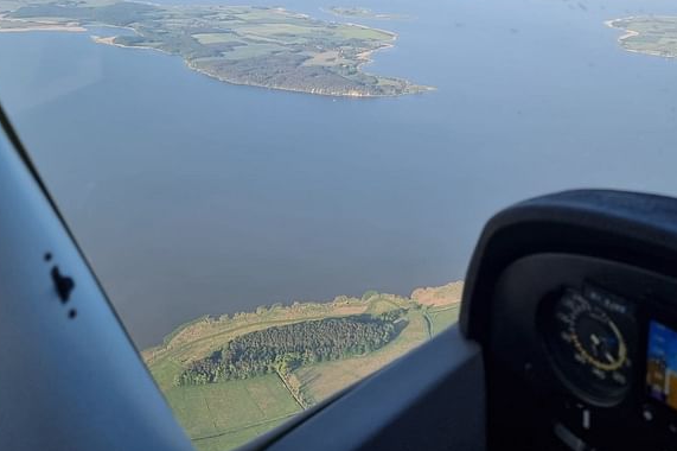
From this vantage point, how far off is the round flight instrument?
About 25.2in.
Measure how far point (376, 25) and the round flight instrument near (591, 347) are from each other.
About 13.1in.
Can you tell if point (294, 247) is more than 10in away from the camera? Reply YES or NO.
YES.
I'd like to know which is nearer the camera: point (376, 25) or point (485, 287).
Point (485, 287).
Work out how far point (77, 21) is from the camera's viewpoint.
About 28.1in.
